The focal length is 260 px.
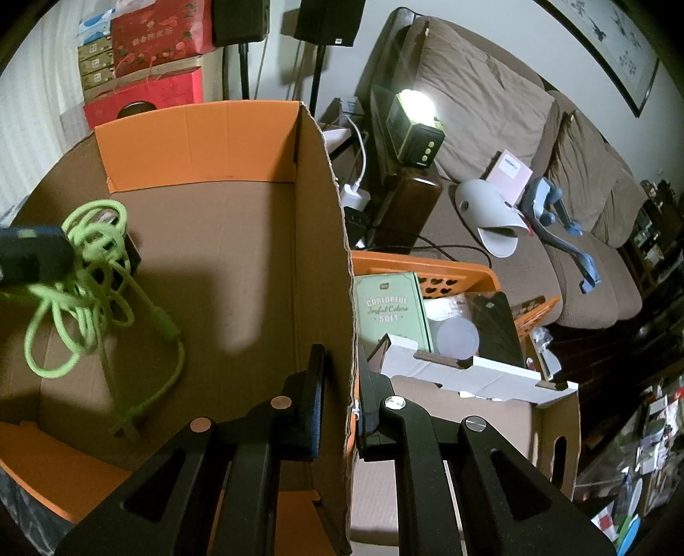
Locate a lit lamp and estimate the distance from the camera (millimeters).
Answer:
[413, 128], 322 millimeters

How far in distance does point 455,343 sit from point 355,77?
99.5cm

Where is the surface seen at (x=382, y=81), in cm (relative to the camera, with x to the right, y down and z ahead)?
(16.8, -71.9, 72.4)

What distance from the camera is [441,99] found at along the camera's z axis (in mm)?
548

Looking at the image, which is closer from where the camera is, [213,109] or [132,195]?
[213,109]

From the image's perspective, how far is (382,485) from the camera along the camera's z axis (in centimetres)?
17.3

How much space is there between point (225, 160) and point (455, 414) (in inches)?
13.53

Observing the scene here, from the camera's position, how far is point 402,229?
42.1 centimetres

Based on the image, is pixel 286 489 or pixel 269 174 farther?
pixel 269 174

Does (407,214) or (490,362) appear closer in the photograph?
(490,362)

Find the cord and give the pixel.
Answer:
(86,274)

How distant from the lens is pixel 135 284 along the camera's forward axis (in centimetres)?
15.9

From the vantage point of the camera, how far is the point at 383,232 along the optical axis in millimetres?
432

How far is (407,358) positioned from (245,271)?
146mm

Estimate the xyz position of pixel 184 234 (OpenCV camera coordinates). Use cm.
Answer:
(-13.5, -4.5, 20.7)

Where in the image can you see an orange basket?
(453, 274)

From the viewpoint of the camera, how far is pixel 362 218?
1.434ft

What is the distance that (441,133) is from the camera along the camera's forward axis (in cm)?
32.2

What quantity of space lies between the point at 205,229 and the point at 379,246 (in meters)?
0.305

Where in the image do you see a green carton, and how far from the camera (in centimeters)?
(391, 308), 27.8 centimeters

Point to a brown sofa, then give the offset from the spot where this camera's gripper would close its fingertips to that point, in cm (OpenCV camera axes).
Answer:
[492, 107], offset (46.9, -56.5, 42.2)

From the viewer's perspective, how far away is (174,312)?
0.167 meters
